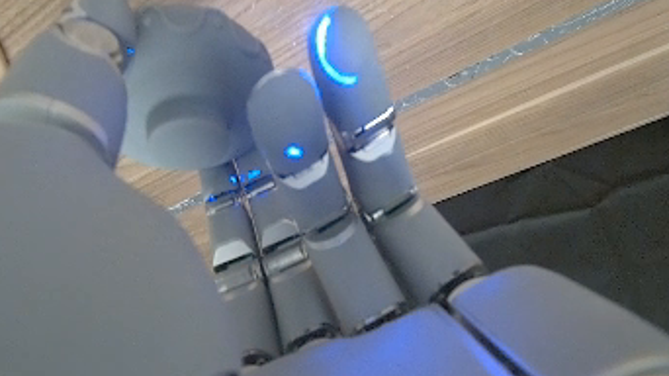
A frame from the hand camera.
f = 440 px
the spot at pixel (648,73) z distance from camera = 0.470 metres
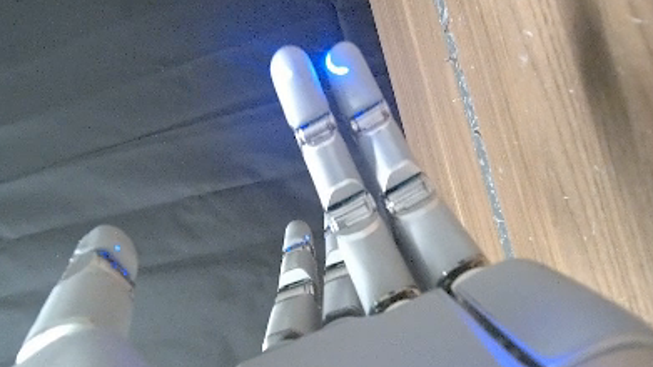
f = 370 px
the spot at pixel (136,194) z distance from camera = 0.561 metres
